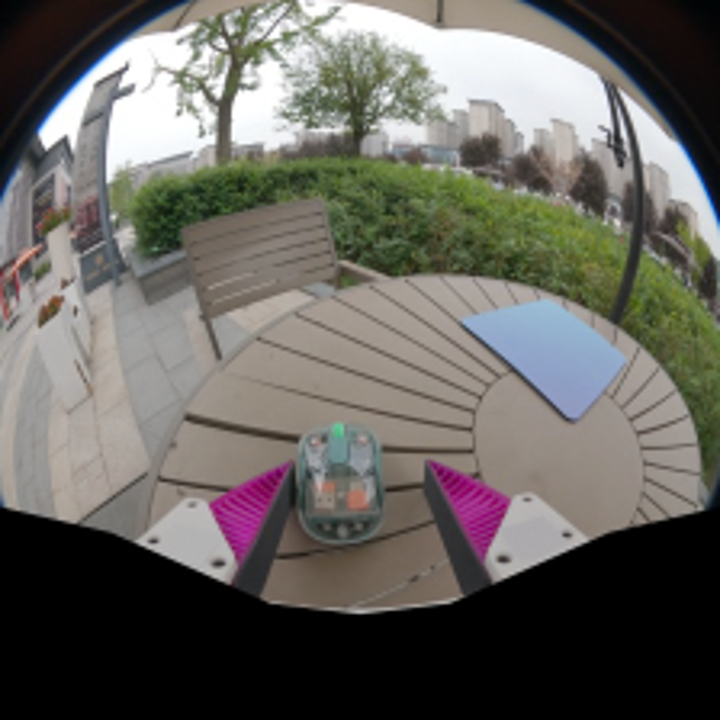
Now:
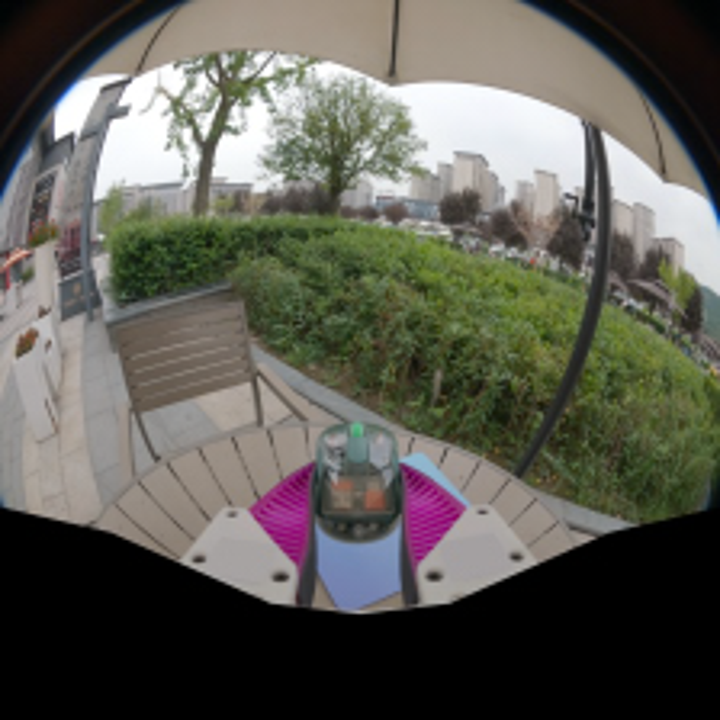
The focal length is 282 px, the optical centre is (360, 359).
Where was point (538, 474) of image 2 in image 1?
hidden
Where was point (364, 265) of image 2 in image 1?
[408, 192]
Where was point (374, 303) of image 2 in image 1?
[427, 223]
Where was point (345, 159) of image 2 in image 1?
[365, 105]
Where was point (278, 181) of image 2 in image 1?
[296, 132]
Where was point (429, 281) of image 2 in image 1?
[474, 206]
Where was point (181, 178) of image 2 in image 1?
[195, 143]
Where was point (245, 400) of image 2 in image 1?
hidden
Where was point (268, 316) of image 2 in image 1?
hidden
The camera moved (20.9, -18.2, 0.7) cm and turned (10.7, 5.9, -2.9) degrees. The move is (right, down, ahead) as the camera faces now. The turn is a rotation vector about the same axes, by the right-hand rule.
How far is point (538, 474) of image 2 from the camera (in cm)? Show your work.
Match in image 1: hidden, so can't triangulate
Estimated depth ≈ 127.6 cm
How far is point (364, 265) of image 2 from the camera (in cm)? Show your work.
Match in image 1: (408, 192)
Lens distortion: too large to triangulate
Estimated depth ≈ 247.3 cm
